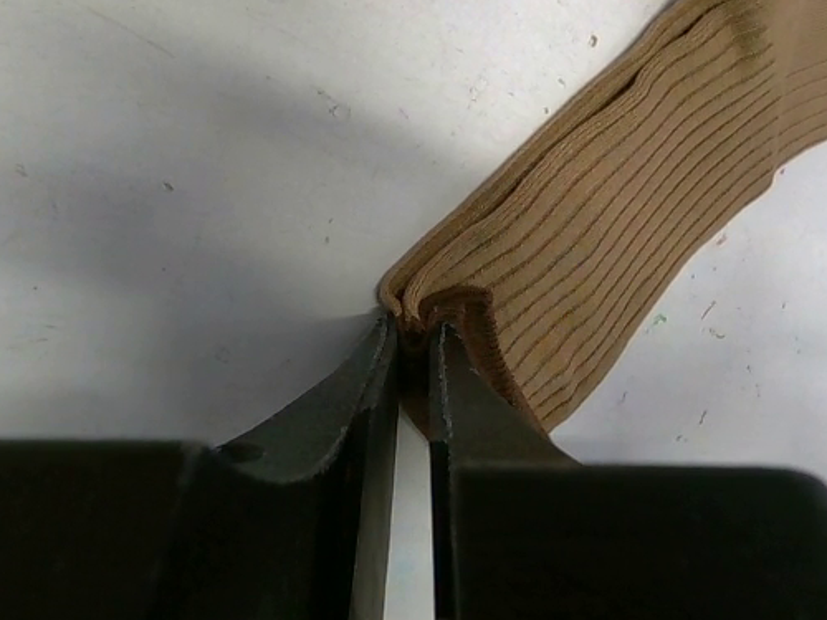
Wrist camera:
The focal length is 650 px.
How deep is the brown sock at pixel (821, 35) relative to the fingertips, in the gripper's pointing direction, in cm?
11.7
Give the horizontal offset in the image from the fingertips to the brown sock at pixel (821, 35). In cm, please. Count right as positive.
13.3
